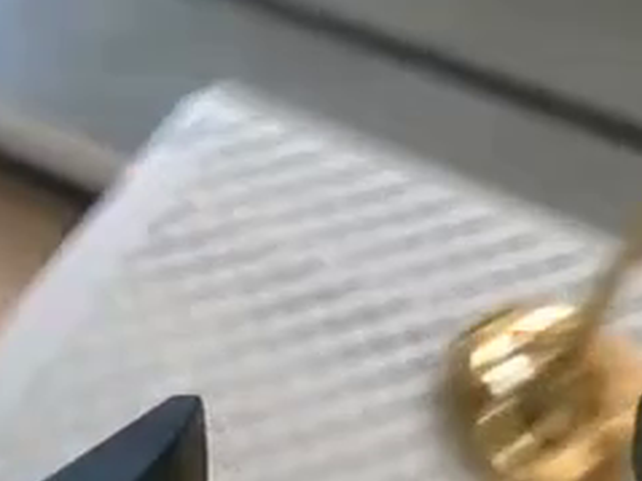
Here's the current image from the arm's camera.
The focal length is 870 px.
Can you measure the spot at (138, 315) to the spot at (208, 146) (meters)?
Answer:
0.075 m
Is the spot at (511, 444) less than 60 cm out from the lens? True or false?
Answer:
true
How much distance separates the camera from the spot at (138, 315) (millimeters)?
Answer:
It's about 280 mm away.
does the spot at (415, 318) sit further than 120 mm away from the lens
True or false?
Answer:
true
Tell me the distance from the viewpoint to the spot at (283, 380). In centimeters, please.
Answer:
26.7 cm or so.
